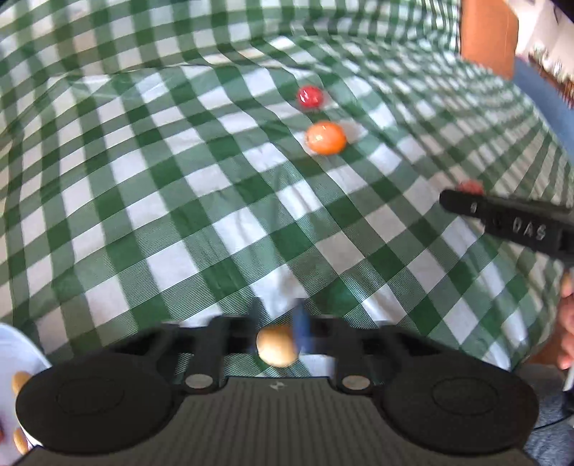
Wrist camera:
Query: What's the distance to the small tan fruit near (277, 344) from the camera position? Report lengths in cm.
Result: 13
Query: If I'm looking through this camera, how far away is the surface at (312, 253)? Report lengths in cm.
Result: 21
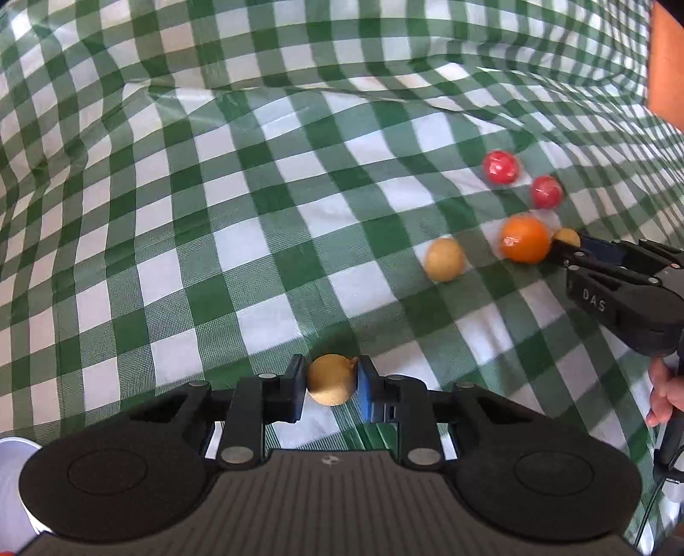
Query: What's the distance to the small tan fruit near (330, 380) from the camera position? Report lengths in cm.
Result: 14
Query: If I'm looking through this camera, how far away is the surface at (121, 166)? Report lengths in cm.
Result: 24
